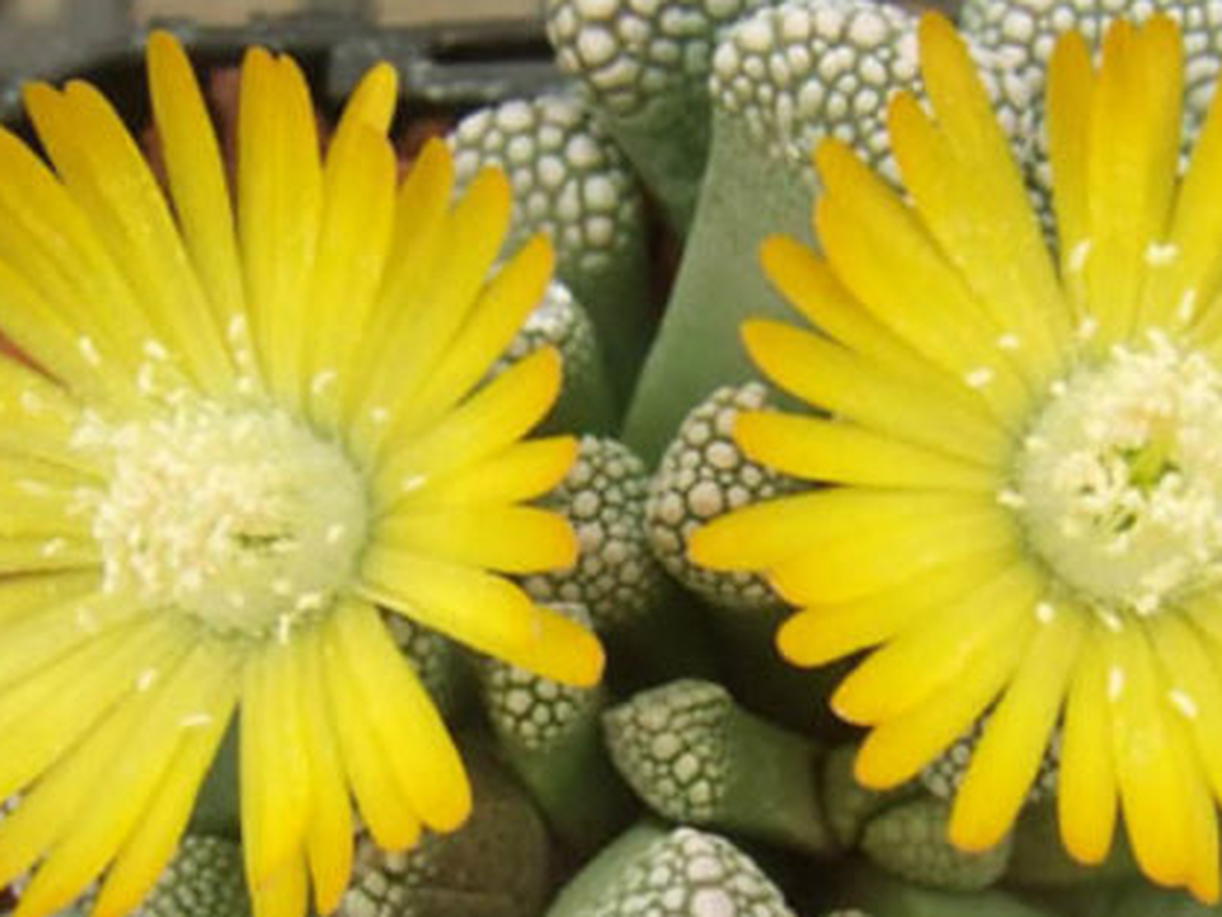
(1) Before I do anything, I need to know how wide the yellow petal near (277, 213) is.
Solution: Approx. 0.3cm.
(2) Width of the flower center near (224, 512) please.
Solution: Approx. 1.0cm.
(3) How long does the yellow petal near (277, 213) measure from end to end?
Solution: Approx. 1.1cm.
